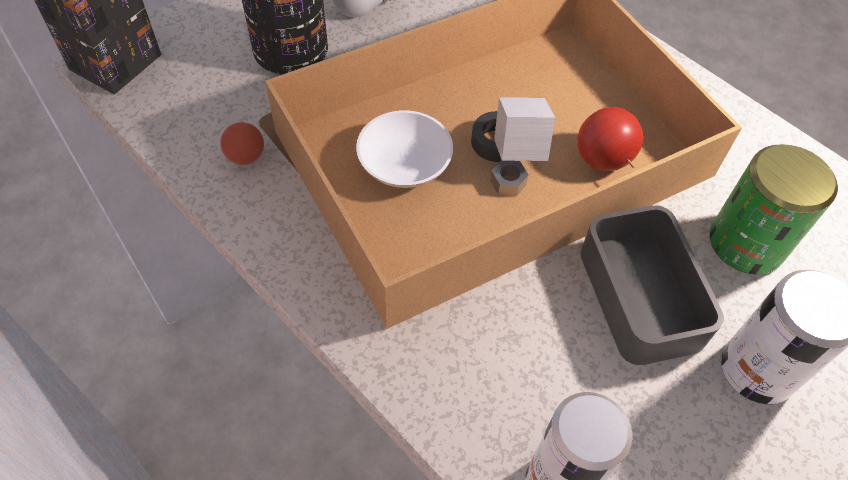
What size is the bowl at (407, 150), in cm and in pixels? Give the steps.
Real size ≈ 8.9 cm
Edge pixels: (374, 118), (434, 177)
Apparent size = sqrt((434 - 374)^2 + (177 - 118)^2) = 84 px
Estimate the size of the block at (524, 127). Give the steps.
Real size ≈ 6.1 cm
Edge pixels: (523, 160), (525, 98)
Apparent size = sqrt((525 - 523)^2 + (160 - 98)^2) = 62 px
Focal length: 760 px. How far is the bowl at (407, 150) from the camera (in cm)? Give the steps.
Distance from the camera = focal length * real size / apparent size = 760 * 8.9 / 84 = 80.5 cm
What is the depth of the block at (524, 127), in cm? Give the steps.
Distance from the camera = focal length * real size / apparent size = 760 * 6.1 / 62 = 74.8 cm
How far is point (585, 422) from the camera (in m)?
0.498
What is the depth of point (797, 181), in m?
0.643
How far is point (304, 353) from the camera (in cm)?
154.1
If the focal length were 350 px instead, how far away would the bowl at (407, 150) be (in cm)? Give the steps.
Distance from the camera = focal length * real size / apparent size = 350 * 8.9 / 84 = 37.1 cm
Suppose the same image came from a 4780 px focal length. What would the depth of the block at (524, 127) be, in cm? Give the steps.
Distance from the camera = focal length * real size / apparent size = 4780 * 6.1 / 62 = 470.3 cm
